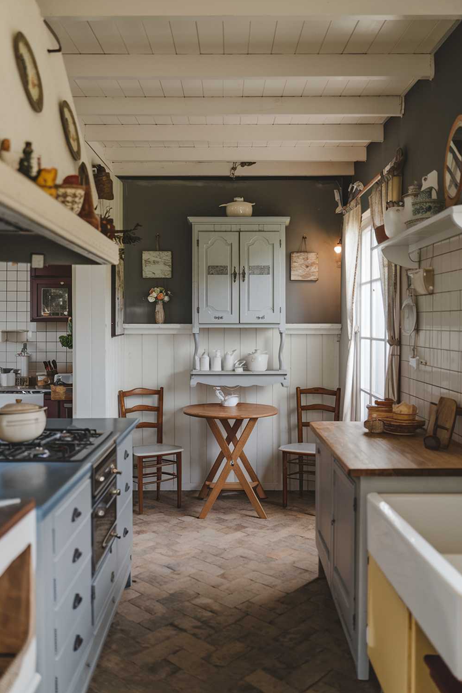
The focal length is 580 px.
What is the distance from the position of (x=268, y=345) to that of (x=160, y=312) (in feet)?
3.39

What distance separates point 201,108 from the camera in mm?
3686

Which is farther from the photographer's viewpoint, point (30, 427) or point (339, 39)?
point (339, 39)

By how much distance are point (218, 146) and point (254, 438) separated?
2.55 m

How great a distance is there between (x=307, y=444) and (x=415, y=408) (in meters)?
2.09

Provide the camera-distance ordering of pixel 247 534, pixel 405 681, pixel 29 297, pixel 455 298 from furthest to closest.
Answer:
pixel 29 297
pixel 247 534
pixel 455 298
pixel 405 681

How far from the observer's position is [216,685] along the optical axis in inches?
97.2

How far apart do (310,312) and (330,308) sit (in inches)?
7.2

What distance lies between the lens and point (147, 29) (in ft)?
9.44

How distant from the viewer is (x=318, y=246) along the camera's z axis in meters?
5.39

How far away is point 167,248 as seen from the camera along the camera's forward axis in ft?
17.6

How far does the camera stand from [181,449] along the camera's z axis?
489 cm

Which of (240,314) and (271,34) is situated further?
(240,314)

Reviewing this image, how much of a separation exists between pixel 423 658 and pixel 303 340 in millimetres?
3769

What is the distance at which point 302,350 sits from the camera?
5398mm

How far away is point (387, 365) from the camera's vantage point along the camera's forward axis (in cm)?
388

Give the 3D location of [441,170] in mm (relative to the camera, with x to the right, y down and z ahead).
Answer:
(1095, -913, 3027)

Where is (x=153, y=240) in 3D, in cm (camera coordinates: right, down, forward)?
(-71, -98, 536)

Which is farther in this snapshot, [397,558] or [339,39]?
[339,39]

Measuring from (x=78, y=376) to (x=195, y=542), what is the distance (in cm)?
154

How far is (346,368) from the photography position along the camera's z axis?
5.02m

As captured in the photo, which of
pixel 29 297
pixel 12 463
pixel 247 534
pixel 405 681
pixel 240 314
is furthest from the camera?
pixel 29 297

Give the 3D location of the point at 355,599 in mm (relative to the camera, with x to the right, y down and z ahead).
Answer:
(525, 1065, 2450)
